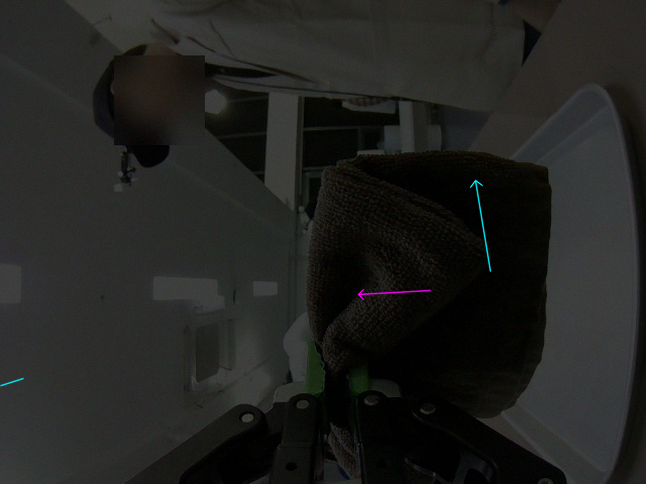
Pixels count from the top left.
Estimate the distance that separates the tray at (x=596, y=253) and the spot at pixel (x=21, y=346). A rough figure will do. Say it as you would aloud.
Two hundred nine centimetres.

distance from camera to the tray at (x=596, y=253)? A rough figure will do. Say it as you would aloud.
Twenty-seven centimetres.

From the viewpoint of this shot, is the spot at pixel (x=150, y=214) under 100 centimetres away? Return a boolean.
False

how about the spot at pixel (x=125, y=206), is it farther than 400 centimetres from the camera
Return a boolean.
False

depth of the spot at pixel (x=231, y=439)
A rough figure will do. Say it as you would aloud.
Nine centimetres.

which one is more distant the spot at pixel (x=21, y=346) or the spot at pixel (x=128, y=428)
The spot at pixel (x=128, y=428).

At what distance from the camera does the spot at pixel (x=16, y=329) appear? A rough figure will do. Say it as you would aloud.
One hundred thirty-five centimetres.

